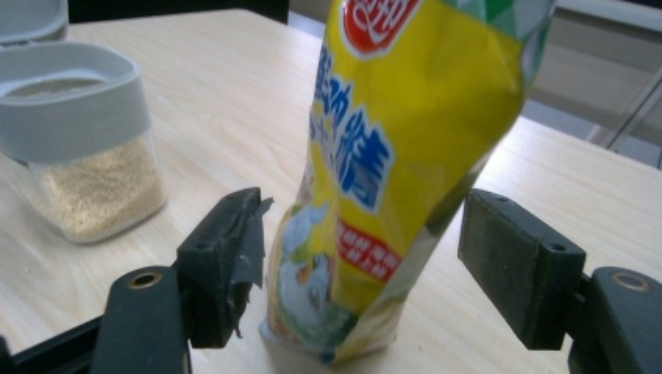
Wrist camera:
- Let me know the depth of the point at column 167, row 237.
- about 23.4 centimetres
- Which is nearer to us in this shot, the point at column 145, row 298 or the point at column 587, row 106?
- the point at column 145, row 298
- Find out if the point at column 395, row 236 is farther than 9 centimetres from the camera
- no
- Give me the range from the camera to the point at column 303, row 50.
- about 57.0 centimetres
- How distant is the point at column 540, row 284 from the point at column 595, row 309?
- about 1.0 centimetres
